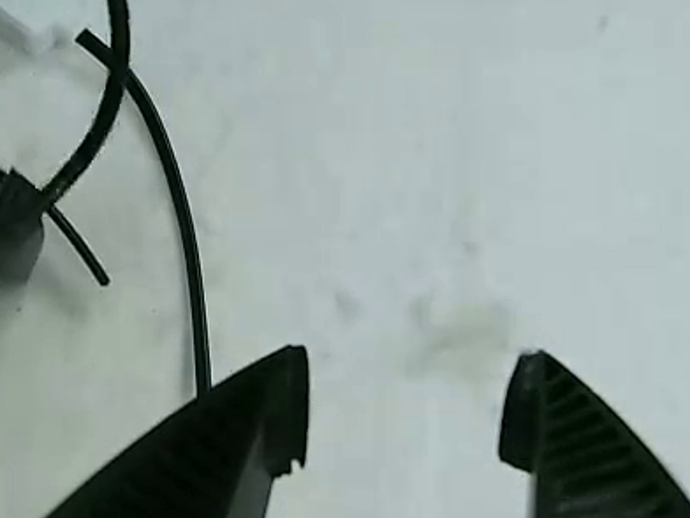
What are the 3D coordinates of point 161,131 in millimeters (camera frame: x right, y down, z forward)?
(-62, -43, 267)

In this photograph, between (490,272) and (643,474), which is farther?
(490,272)

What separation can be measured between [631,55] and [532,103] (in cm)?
5.2

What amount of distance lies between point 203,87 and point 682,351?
19.8 centimetres

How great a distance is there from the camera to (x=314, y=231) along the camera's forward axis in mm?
274

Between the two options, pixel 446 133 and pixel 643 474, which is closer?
pixel 643 474

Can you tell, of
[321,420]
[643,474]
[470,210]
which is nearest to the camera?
[643,474]

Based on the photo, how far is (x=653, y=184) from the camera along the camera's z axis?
312 mm

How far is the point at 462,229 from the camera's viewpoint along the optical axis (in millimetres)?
288

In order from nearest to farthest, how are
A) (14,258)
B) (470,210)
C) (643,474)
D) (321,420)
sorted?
(643,474)
(14,258)
(321,420)
(470,210)

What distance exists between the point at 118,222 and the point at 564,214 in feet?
0.53

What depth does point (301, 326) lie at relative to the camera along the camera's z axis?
265 mm

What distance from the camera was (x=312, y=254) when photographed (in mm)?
272

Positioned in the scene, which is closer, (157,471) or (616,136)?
(157,471)

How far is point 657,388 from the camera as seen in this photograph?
289 millimetres

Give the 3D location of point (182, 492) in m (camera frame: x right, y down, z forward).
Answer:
(-0.020, 0.029, 0.099)

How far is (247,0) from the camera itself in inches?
11.46

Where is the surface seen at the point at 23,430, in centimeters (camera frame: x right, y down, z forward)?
(-9.5, 5.1, 23.7)

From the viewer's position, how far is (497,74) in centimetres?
30.8

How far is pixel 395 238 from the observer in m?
0.28

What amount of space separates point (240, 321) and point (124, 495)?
0.16 m

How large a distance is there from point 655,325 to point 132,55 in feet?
0.69

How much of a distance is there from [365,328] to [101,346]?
0.09 metres
